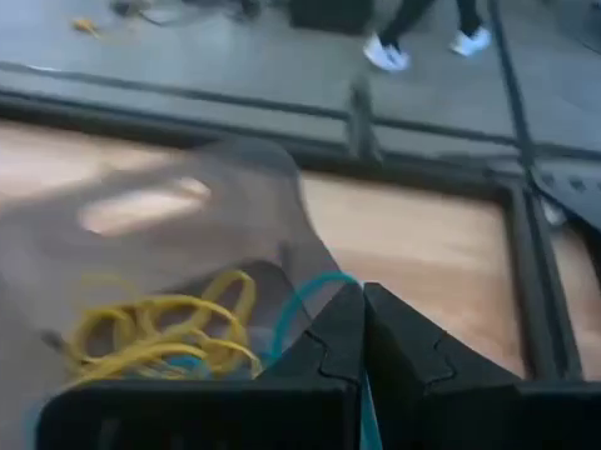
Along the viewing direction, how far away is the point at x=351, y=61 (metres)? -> 2.240 m
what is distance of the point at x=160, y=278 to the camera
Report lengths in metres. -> 0.252 m
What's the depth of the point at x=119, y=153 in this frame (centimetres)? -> 33.4 cm
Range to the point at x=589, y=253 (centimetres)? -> 25.4 cm
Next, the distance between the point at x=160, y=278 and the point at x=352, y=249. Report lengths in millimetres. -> 121 mm
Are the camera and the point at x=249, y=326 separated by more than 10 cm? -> Yes
